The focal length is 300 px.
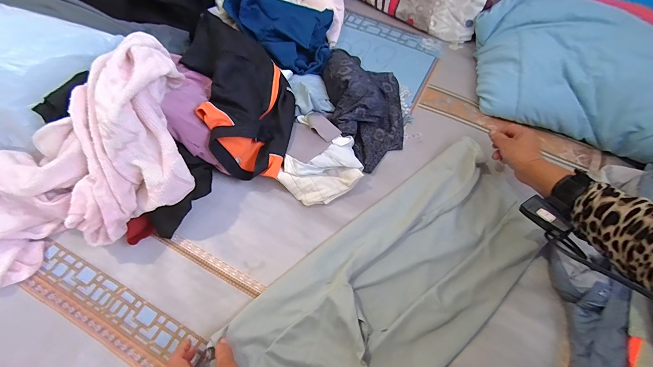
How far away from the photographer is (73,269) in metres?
0.516

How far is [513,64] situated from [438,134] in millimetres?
228

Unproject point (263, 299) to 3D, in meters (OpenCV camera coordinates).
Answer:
(-0.101, 0.188, 0.481)

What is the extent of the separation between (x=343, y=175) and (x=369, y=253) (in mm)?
155

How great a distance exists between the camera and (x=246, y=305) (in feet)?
1.588

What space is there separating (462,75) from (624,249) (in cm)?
50.9

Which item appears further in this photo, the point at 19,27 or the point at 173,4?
the point at 173,4

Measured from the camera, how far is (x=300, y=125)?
1.963 ft

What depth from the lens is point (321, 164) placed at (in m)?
0.566

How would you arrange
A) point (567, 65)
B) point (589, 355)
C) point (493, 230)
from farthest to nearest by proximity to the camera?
point (567, 65)
point (493, 230)
point (589, 355)

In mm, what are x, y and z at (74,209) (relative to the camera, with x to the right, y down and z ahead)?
(-378, 39, 445)

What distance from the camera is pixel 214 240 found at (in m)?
0.547

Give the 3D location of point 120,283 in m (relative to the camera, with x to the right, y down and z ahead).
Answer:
(-0.354, 0.172, 0.510)

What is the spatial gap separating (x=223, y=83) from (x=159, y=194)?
0.224m

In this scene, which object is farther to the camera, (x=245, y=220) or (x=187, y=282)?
(x=245, y=220)

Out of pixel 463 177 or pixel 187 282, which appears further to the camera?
pixel 463 177

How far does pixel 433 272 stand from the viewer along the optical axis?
533mm

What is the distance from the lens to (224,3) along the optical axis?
0.648 m

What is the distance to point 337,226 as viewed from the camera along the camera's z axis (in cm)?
55.9

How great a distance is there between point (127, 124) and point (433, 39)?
0.745 metres

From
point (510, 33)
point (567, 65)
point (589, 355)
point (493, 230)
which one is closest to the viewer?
point (589, 355)

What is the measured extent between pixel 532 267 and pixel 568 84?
39.2 centimetres

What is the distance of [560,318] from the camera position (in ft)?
1.651
